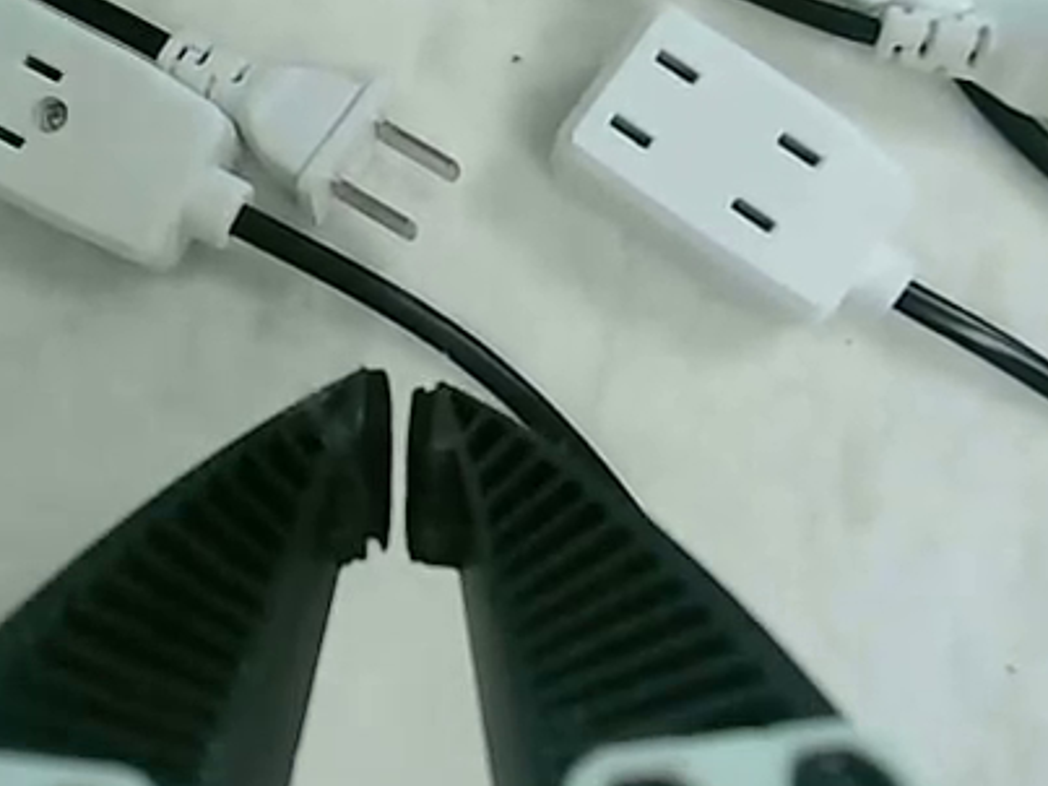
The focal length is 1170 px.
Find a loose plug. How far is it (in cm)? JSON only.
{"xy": [305, 139], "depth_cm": 19.2}
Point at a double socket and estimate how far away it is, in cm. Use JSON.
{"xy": [734, 162], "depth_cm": 17.7}
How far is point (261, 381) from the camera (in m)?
0.191
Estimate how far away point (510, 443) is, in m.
0.123
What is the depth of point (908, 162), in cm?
19.5
